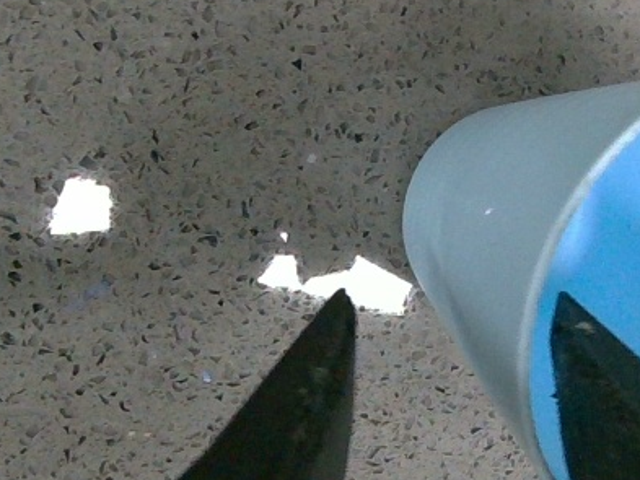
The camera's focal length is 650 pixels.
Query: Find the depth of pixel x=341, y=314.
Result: Around 9.3 centimeters
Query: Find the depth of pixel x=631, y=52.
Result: Around 16.5 centimeters
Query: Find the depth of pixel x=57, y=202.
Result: Around 14.4 centimeters
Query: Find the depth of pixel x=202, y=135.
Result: Around 14.7 centimeters
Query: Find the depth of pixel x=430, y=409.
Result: Around 17.5 centimeters
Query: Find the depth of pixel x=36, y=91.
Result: Around 13.9 centimeters
